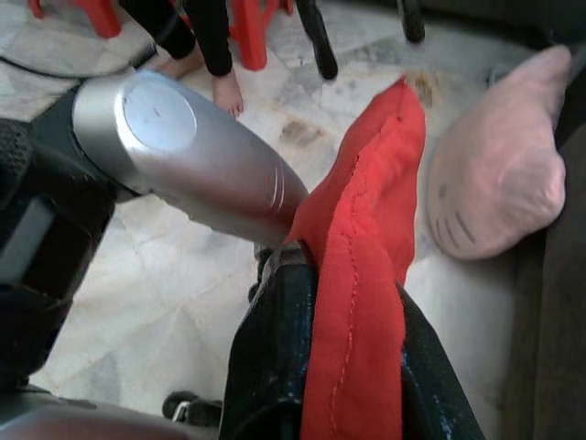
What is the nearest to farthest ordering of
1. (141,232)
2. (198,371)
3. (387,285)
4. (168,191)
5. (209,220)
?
(387,285) < (168,191) < (209,220) < (198,371) < (141,232)

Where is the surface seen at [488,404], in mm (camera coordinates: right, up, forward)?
(423, -408, 804)

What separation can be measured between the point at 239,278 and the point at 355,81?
689 mm

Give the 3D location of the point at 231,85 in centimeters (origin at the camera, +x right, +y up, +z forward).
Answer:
(-18.4, 38.5, 109.4)

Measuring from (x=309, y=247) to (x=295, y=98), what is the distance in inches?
43.22

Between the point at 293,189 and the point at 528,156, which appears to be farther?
the point at 528,156

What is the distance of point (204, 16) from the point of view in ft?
2.96

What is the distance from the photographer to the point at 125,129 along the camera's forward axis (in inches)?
9.60

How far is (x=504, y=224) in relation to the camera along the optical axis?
0.71 metres

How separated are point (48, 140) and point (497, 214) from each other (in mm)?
727

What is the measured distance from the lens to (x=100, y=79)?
25.7 centimetres

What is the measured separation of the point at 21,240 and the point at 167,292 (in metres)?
0.74

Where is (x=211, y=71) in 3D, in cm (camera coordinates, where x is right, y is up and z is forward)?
(-23.4, 41.3, 106.1)

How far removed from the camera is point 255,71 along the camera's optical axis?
1.17 m

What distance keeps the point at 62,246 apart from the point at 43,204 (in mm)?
26

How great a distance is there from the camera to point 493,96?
0.84 m

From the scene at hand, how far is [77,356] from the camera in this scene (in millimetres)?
835

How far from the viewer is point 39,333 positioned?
0.22 m

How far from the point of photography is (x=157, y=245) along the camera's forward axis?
0.94 meters

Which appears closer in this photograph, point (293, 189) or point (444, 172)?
point (293, 189)

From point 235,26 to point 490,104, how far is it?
28.84 inches

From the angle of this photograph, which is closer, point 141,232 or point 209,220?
point 209,220

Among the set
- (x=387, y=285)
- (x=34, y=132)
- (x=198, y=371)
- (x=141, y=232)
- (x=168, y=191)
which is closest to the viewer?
(x=387, y=285)
